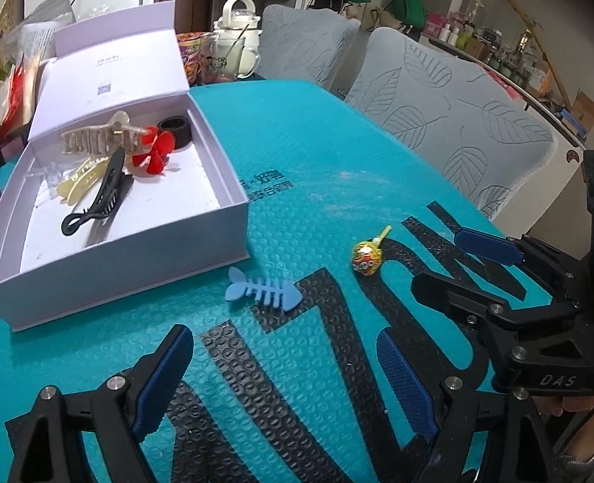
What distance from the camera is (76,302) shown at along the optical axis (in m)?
0.136

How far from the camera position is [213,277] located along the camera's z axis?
18.7 cm

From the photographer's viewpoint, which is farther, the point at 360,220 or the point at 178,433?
the point at 360,220

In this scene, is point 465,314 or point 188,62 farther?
point 188,62

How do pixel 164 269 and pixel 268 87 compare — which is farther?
pixel 268 87

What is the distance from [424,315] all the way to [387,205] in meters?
0.129

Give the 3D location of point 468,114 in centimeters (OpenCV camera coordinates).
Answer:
(33.6, -25.0, 39.0)

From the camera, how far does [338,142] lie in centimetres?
34.7

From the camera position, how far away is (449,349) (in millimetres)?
185

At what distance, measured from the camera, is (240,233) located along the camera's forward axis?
0.179 metres

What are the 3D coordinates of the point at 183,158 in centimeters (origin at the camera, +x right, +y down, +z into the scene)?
(-12.5, -9.5, 26.6)

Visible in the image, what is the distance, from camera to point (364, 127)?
38.8 centimetres

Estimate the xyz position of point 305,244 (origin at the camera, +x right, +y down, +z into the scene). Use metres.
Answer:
(0.007, 0.003, 0.223)

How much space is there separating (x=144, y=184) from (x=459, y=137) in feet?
1.696

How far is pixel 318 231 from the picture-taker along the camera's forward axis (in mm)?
236

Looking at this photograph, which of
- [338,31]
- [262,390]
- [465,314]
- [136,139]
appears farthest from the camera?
[338,31]

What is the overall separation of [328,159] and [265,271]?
0.182 metres

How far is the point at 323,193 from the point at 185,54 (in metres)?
0.402

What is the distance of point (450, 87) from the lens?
1.322 feet

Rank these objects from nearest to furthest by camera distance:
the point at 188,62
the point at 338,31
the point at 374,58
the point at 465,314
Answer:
the point at 465,314 < the point at 188,62 < the point at 374,58 < the point at 338,31

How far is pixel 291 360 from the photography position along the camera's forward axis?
0.160m

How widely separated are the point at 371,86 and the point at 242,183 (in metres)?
0.420

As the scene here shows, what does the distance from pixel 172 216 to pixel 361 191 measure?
199 millimetres
